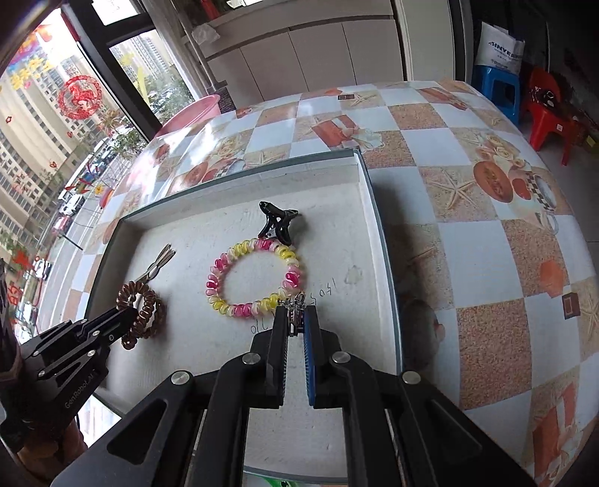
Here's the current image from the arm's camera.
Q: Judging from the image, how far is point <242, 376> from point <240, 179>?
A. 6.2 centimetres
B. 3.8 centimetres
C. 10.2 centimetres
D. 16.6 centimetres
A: D.
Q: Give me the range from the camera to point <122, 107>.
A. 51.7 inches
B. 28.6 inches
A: B.
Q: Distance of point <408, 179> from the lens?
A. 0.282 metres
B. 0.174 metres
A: B.
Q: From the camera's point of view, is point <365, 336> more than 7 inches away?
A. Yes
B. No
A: B.
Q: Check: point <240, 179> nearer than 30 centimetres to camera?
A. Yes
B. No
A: A.
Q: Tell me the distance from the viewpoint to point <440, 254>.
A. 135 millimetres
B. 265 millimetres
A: A.
